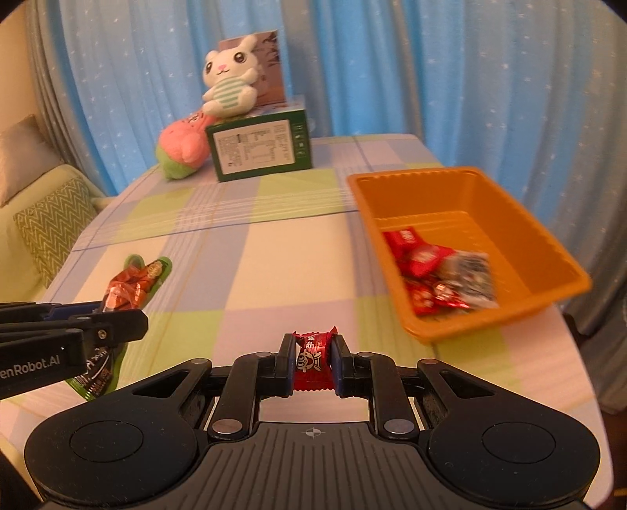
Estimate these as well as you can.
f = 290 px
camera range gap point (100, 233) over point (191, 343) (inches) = 9
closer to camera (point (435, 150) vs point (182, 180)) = point (182, 180)
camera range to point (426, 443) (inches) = 2
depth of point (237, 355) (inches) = 11
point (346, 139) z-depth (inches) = 28
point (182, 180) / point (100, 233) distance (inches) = 9
